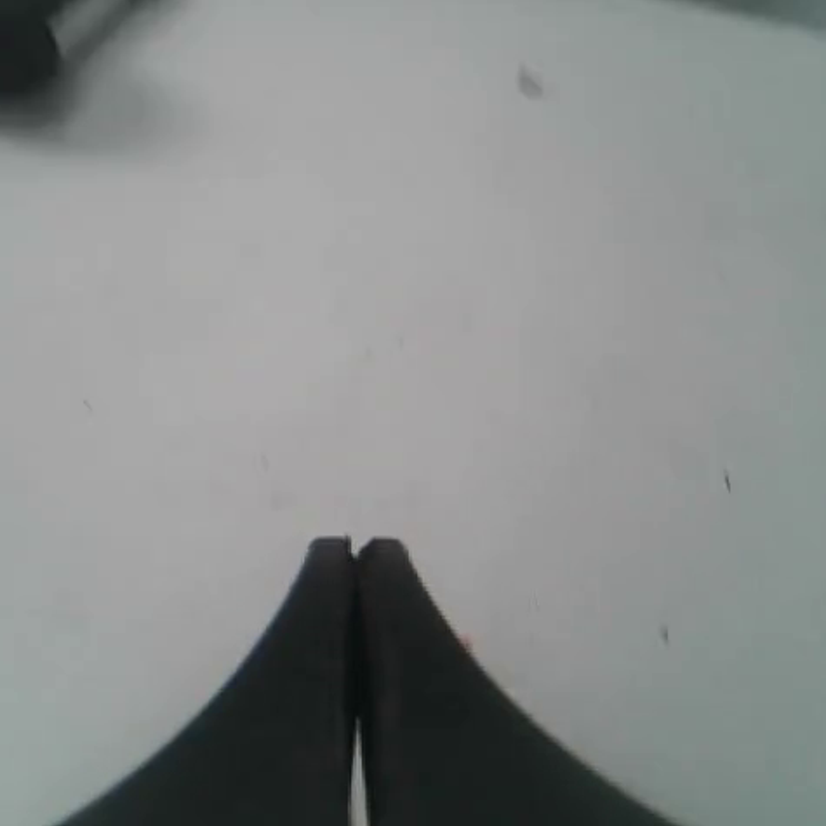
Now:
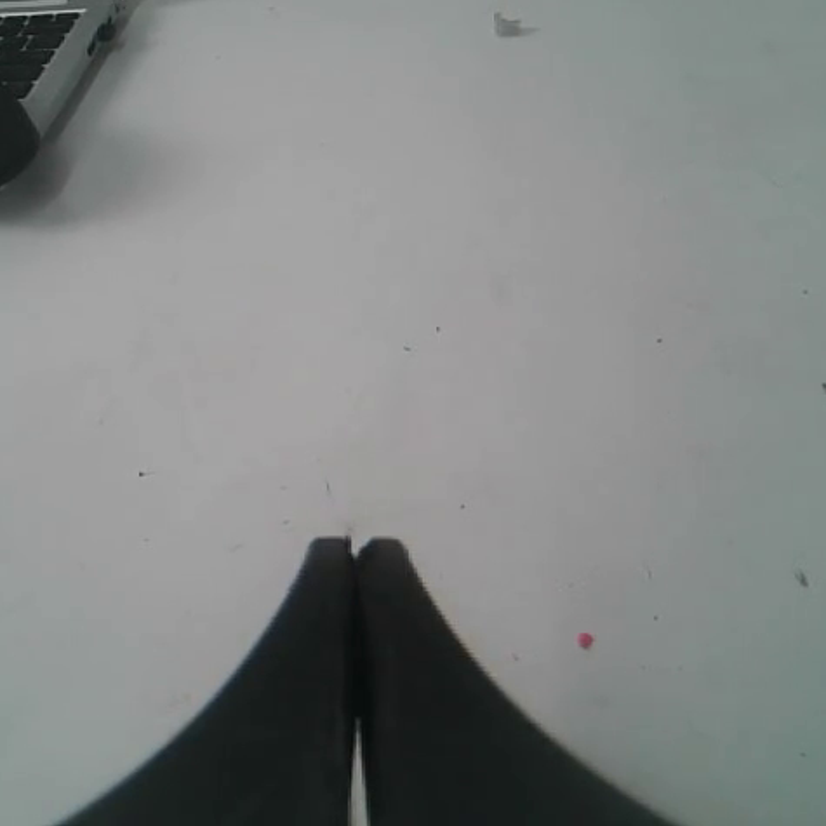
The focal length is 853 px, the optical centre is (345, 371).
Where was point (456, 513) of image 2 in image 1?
[376, 524]
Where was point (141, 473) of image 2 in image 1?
[89, 416]
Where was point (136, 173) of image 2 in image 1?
[145, 121]
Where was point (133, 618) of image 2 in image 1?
[53, 551]
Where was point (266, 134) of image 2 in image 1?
[280, 119]
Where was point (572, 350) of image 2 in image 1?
[516, 400]
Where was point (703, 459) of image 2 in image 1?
[606, 528]
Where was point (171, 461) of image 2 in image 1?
[120, 411]
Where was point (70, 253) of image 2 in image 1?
[64, 183]
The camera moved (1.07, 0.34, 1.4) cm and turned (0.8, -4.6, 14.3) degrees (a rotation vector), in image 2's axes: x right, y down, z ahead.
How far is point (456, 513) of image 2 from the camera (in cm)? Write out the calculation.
In image 1: (376, 524)
Lens distortion: small
Corrected for the turn = (376, 524) rotated by (-0.8, 4.6, -14.3) degrees = (483, 516)
Shift in x = 483 - 456 = 27 px
Pixels from centre = 483 - 345 = 138 px
Depth = (focal length · move right - pixels from centre · move ahead) / shift = (853 · 1.07 - 138 · 1.4) / 27 = (912.71 - 193.2) / 27 = 719.51 / 27 = 26.6 cm
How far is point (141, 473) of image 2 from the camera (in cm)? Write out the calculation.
In image 1: (89, 416)
Lens distortion: small
Corrected for the turn = (89, 416) rotated by (-0.8, 4.6, -14.3) degrees = (181, 479)
Shift in x = 181 - 141 = 40 px
Pixels from centre = 181 - 345 = -164 px
Depth = (focal length · move right - pixels from centre · move ahead) / shift = (853 · 1.07 - (-164) · 1.4) / 40 = (912.71 - (-229.6)) / 40 = 1142.31 / 40 = 28.6 cm
